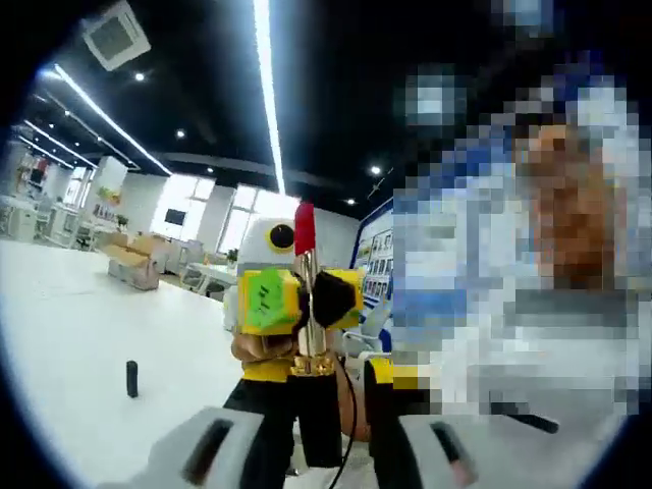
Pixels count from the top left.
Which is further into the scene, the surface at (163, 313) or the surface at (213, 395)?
The surface at (163, 313) is more distant.

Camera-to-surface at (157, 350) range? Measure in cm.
29.2 cm.

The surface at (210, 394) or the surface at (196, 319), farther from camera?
The surface at (196, 319).

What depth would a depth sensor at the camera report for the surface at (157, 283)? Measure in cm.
Roughly 65.2 cm.

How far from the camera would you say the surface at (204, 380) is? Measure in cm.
Roughly 28.4 cm.

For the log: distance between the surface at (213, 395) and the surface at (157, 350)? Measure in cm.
I'd say 16.6 cm.

